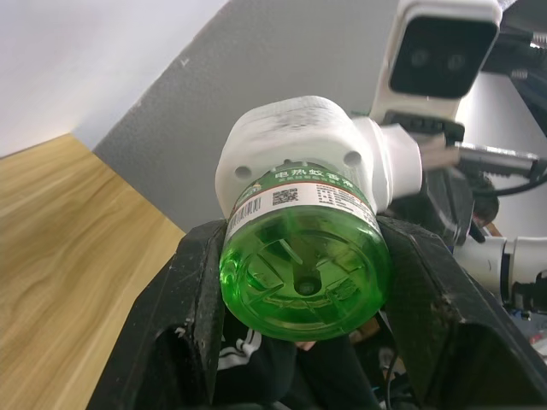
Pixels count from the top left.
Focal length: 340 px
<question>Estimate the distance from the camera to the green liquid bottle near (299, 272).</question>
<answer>~8 centimeters</answer>
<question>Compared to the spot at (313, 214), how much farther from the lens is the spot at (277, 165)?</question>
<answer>~3 centimeters</answer>
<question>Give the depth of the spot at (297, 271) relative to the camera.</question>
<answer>~8 centimeters</answer>
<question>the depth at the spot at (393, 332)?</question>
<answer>~8 centimeters</answer>
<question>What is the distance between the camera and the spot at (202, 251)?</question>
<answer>~8 centimeters</answer>
